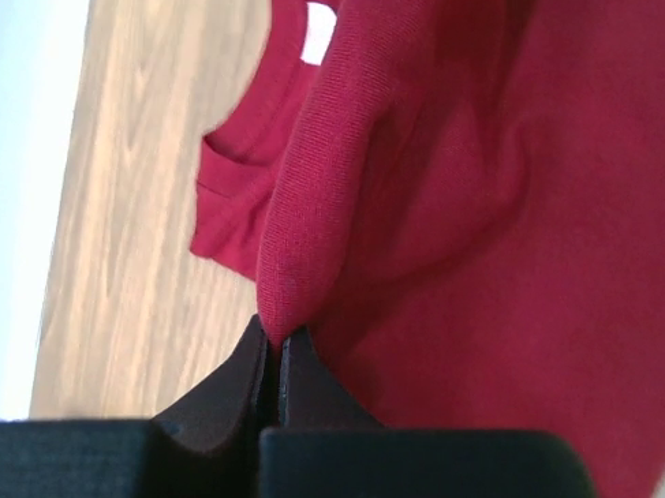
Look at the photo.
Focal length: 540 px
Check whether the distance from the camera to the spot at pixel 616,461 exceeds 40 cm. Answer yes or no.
no
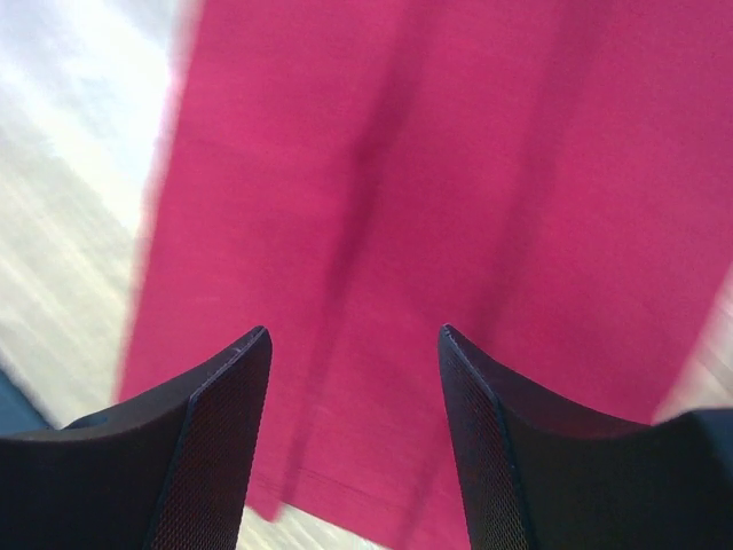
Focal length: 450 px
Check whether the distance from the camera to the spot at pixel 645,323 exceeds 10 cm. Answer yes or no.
yes
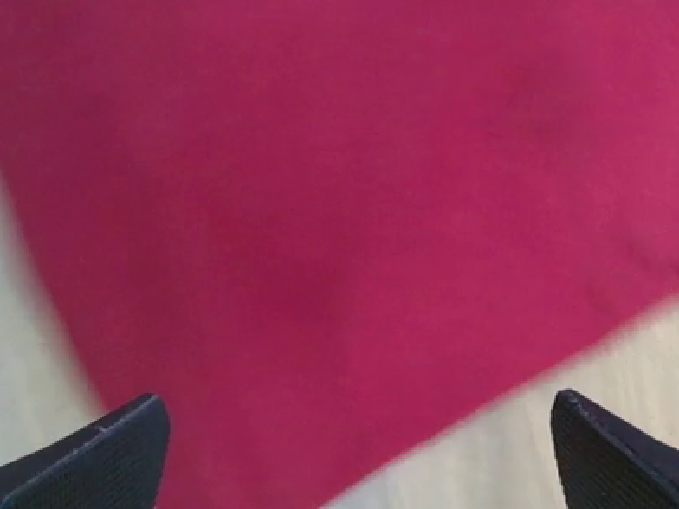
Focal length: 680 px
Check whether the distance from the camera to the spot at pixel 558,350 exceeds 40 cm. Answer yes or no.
no
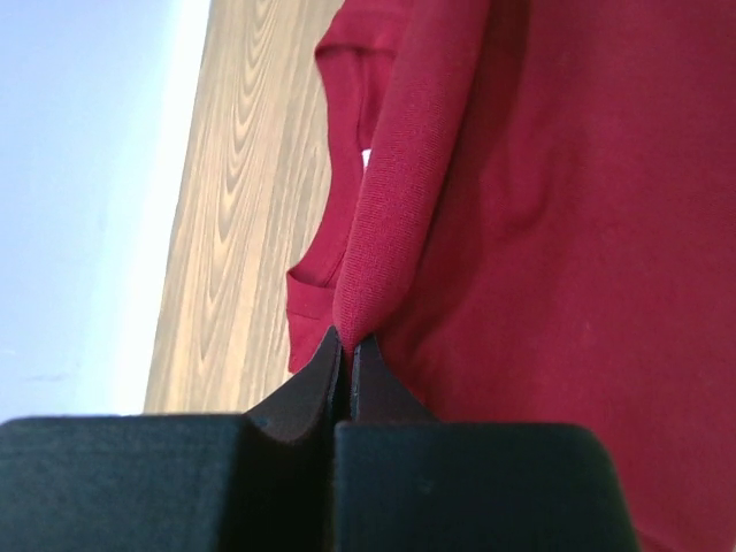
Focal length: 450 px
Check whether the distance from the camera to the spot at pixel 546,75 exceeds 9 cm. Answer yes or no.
yes
